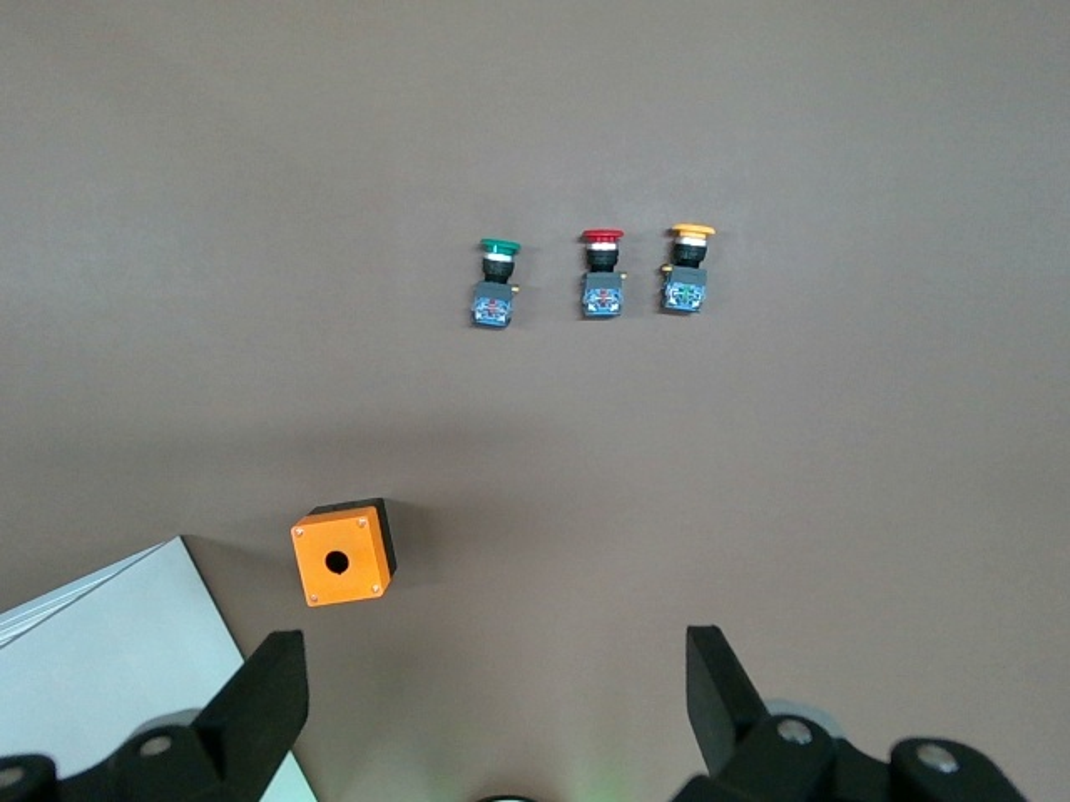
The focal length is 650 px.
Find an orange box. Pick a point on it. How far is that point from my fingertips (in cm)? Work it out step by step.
Where the fingertips would meet: at (496, 639), depth ≈ 16.4 cm
Orange box: at (343, 547), depth ≈ 58.3 cm
Forward = object depth - fingertip depth = 58.3 - 16.4 = 41.9 cm
Right of the fingertips ≈ -16.5 cm
Down from the fingertips ≈ 7.0 cm
Straight-line distance = √(forward² + right² + down²) = √(41.9² + (-16.5)² + 7.0²) = 45.6 cm
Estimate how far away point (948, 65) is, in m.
0.58
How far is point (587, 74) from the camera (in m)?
0.58
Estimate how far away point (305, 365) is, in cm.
62.4
